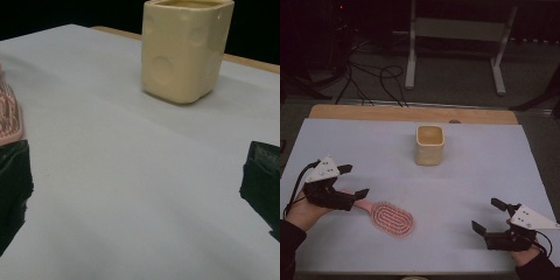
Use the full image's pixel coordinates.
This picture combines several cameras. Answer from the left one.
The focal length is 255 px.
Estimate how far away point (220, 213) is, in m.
0.19
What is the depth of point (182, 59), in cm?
27.5
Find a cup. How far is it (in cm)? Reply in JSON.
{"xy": [183, 49], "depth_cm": 27.0}
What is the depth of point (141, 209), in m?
0.19
